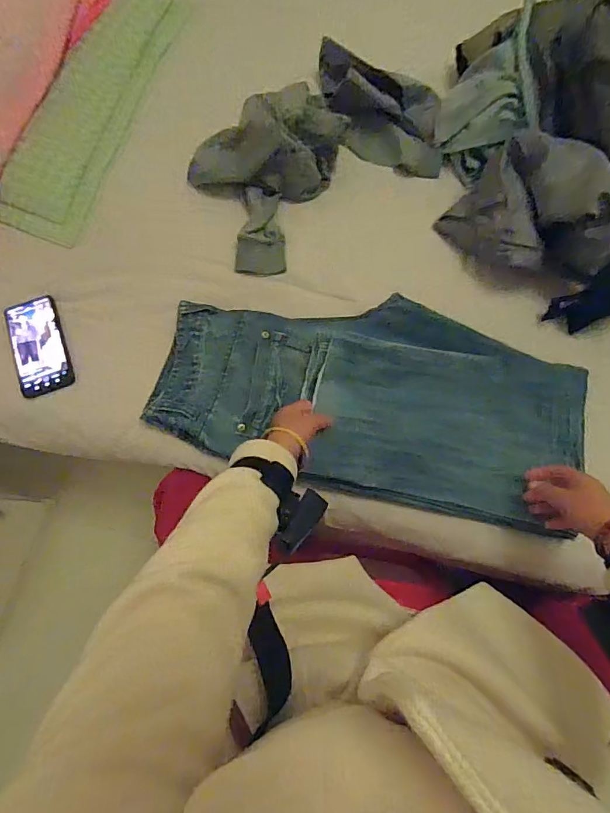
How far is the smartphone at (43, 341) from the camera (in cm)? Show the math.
Opposite edges: (26, 301), (50, 393)
Real size parallel to the image plane ≈ 14.8 cm
Apparent size = √((50 − 26)² + (393 − 301)²) = 95 px
Focal length ≈ 450 px
Depth = focal length × real size ÷ apparent size = 450 × 14.8 ÷ 95 = 70.1 cm
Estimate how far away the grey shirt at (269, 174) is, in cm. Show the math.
Opposite edges: (321, 98), (234, 269)
Real size parallel to the image plane ≈ 29.8 cm
Apparent size = √((321 − 234)² + (269 − 98)²) = 192 px
Depth = focal length × real size ÷ apparent size = 450 × 29.8 ÷ 192 = 69.8 cm
